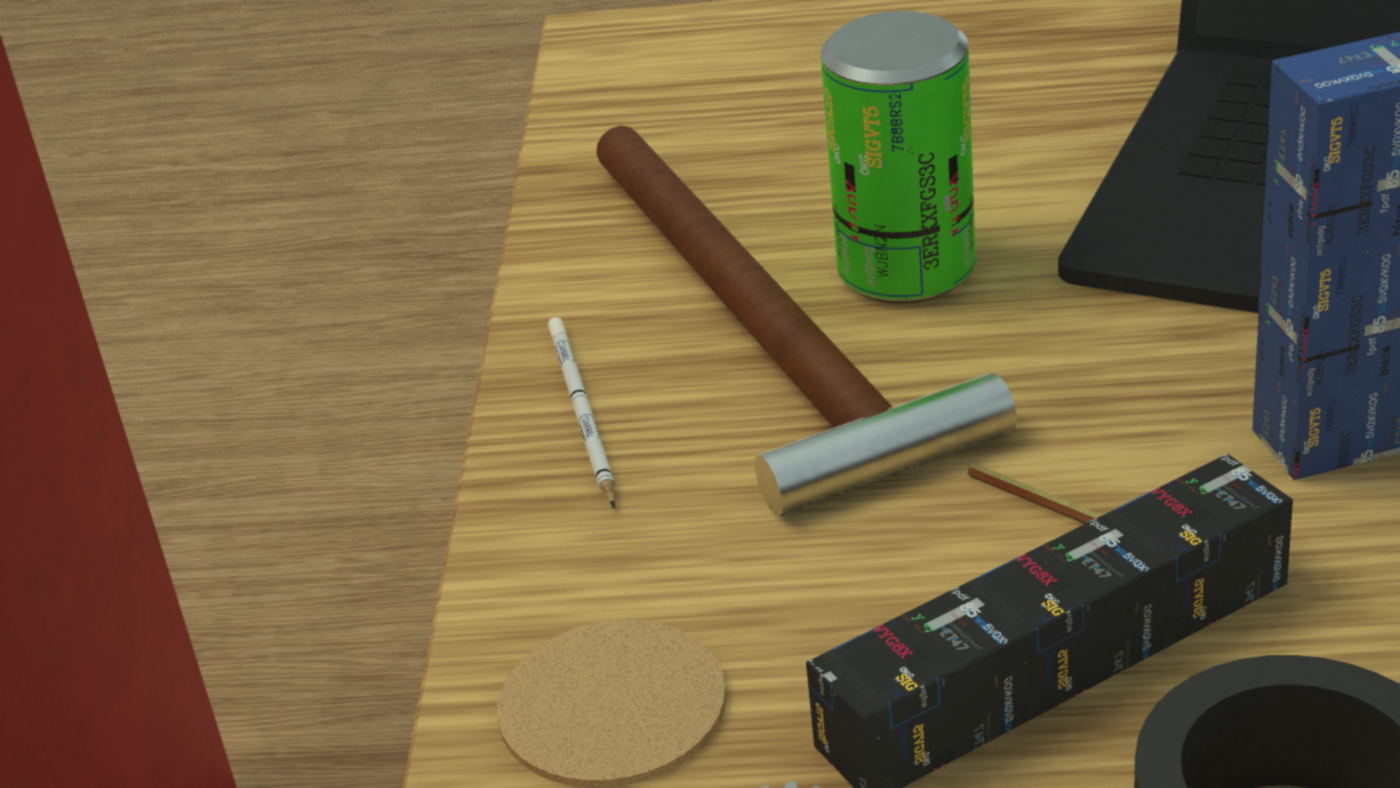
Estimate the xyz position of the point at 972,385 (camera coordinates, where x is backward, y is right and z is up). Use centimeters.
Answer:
(-93.9, 11.5, 0.4)

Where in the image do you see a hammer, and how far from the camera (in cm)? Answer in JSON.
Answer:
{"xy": [806, 355], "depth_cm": 97.4}

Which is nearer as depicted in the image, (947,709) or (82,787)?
(947,709)

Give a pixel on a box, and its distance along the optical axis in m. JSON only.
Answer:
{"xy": [1048, 625], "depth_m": 0.790}

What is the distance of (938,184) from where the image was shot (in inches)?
39.51

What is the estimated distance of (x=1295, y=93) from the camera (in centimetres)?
82.3

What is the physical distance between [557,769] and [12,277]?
27.10 inches

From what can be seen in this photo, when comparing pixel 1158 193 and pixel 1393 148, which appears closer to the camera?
pixel 1393 148

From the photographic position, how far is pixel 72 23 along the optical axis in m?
2.945

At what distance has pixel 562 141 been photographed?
120.3cm

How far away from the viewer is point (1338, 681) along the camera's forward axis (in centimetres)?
74.5

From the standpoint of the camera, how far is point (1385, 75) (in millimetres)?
817

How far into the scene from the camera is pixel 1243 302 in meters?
1.004

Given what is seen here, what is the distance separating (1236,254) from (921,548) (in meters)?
0.240

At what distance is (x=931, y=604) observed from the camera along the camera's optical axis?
31.65 inches

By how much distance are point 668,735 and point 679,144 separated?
450 millimetres

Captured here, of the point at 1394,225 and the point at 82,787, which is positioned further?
the point at 82,787

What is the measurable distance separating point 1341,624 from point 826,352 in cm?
25.2

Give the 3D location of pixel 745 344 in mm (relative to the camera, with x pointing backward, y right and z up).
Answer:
(-1028, 21, 23)
